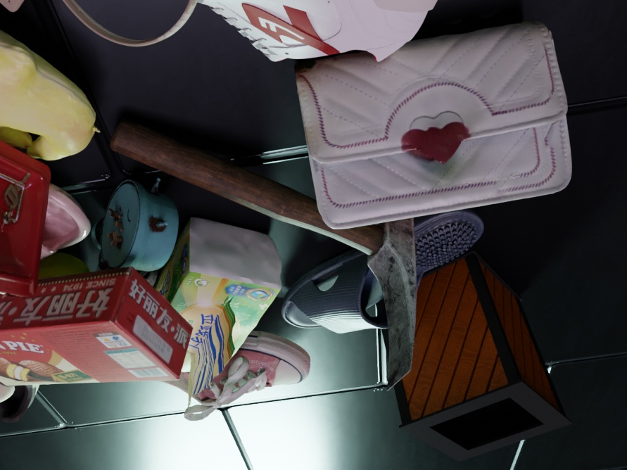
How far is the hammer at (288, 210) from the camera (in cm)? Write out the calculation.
Edges: (121, 121), (410, 369)
Actual size across the view ~ 33.4 cm
Size in the image = sqrt((410 - 121)**2 + (369 - 121)**2) = 381 px
Focal length ~ 650 px
Depth = focal length * actual size / size in the image = 650 * 33.4 / 381 = 57.0 cm
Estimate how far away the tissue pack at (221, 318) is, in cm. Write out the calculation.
Edges: (272, 240), (182, 389)
Actual size across the view ~ 18.9 cm
Size in the image = sqrt((272 - 182)**2 + (389 - 240)**2) = 174 px
Depth = focal length * actual size / size in the image = 650 * 18.9 / 174 = 70.6 cm
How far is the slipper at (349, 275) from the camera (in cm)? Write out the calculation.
Edges: (284, 320), (484, 227)
Actual size across the view ~ 24.8 cm
Size in the image = sqrt((484 - 284)**2 + (320 - 227)**2) = 221 px
Depth = focal length * actual size / size in the image = 650 * 24.8 / 221 = 72.9 cm
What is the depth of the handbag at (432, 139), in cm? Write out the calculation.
Edges: (307, 146), (567, 102)
Actual size across the view ~ 21.3 cm
Size in the image = sqrt((567 - 307)**2 + (146 - 102)**2) = 264 px
Depth = focal length * actual size / size in the image = 650 * 21.3 / 264 = 52.4 cm
